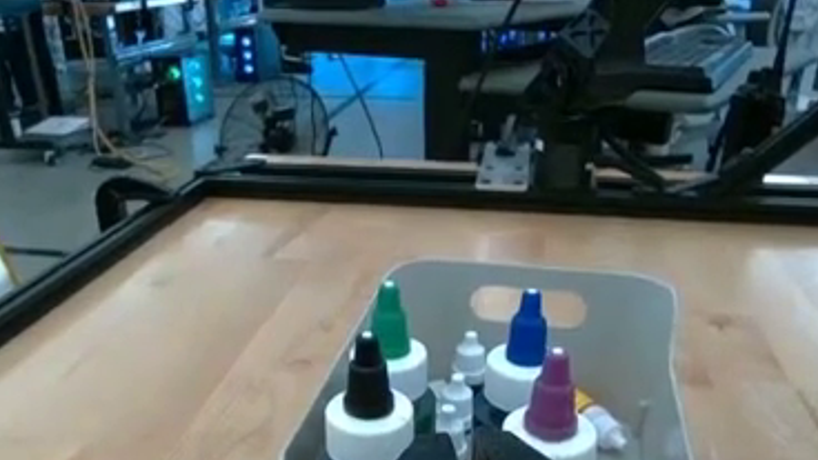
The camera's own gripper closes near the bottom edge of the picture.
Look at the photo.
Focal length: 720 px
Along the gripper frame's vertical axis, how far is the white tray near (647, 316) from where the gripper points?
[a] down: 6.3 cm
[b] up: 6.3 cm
[a] down: 6.3 cm
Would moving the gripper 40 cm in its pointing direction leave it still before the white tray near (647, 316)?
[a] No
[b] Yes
[a] No
